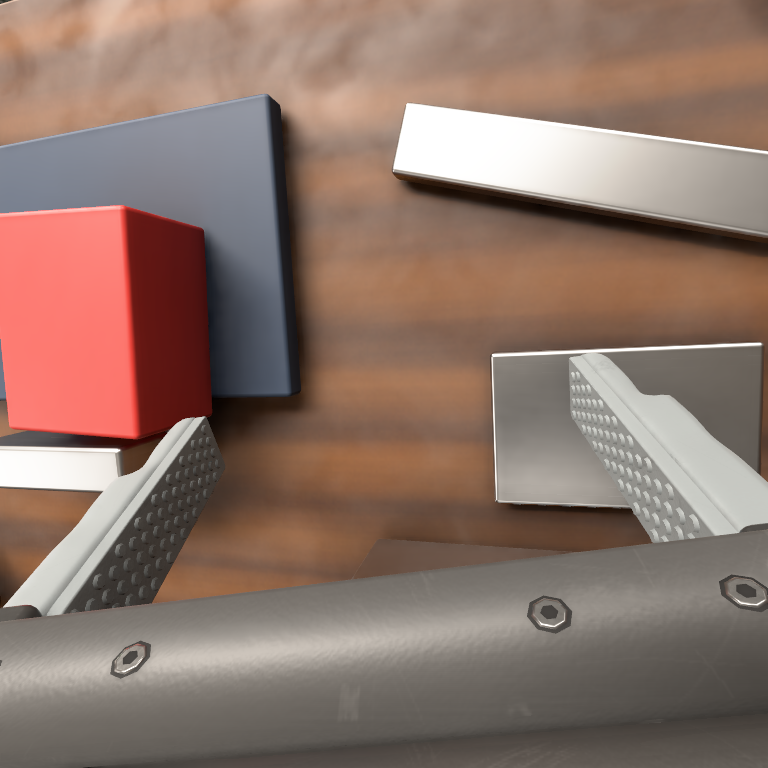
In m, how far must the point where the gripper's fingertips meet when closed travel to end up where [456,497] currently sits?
0.07

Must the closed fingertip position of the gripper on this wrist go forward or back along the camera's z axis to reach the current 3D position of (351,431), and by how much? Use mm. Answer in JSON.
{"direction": "forward", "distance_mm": 61}

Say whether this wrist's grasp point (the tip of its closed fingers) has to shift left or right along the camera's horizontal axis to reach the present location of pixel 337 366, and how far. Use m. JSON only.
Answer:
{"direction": "left", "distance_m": 0.021}

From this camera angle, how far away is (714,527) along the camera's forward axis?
3.05 inches

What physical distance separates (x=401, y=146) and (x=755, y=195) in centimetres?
11.8

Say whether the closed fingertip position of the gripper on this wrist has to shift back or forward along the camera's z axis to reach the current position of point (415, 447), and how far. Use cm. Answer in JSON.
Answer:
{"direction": "forward", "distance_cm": 5.4}

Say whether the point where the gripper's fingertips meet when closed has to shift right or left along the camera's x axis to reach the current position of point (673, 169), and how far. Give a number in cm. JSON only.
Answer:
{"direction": "right", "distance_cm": 9.4}

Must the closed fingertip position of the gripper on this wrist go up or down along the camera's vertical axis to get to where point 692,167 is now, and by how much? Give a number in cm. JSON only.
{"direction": "up", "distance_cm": 8.0}

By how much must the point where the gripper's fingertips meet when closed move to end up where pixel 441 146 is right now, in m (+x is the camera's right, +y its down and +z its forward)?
(0.020, -0.096, 0.027)

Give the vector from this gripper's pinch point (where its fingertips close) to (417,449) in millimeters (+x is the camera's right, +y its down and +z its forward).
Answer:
(13, 18, 54)

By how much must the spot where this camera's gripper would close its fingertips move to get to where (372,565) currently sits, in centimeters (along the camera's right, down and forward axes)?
(-0.5, 6.0, 3.7)

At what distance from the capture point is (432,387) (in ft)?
0.66

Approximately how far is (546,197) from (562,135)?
0.02 meters

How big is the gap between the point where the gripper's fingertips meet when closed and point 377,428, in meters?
0.06

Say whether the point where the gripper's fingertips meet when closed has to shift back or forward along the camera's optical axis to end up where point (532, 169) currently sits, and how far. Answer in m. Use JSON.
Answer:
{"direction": "forward", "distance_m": 0.020}

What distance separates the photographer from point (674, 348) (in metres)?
0.17

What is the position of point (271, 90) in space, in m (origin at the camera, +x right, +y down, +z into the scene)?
(-0.047, -0.122, 0.204)

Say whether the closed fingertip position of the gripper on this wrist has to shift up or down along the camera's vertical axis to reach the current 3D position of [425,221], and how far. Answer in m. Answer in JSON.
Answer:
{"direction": "up", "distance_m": 0.074}

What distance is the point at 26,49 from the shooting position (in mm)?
233
